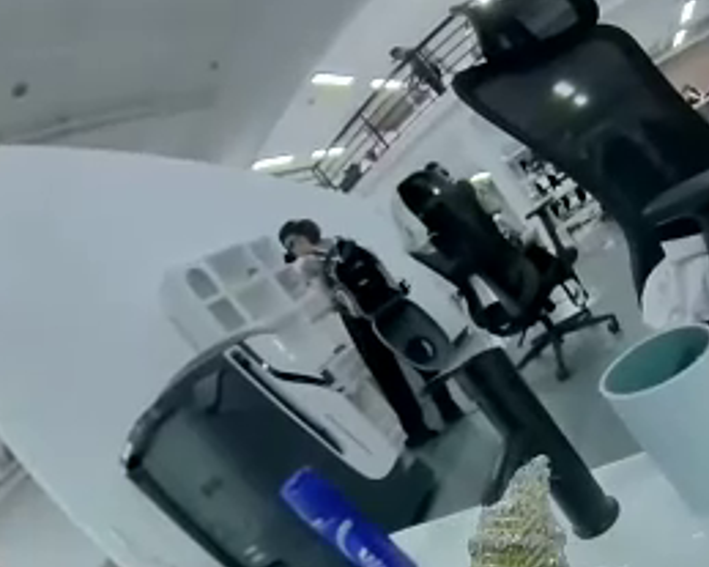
[request] Which is nearest the camera out of the spot at column 554, row 376 and the spot at column 168, row 297?
(a) the spot at column 168, row 297
(b) the spot at column 554, row 376
[reply] b
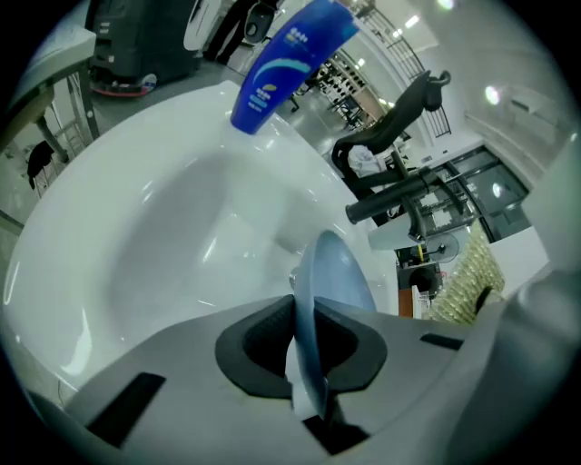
[request] Which is nearest the camera out of the spot at column 220, row 180 and the spot at column 282, row 146?
(a) the spot at column 220, row 180
(b) the spot at column 282, row 146
[reply] a
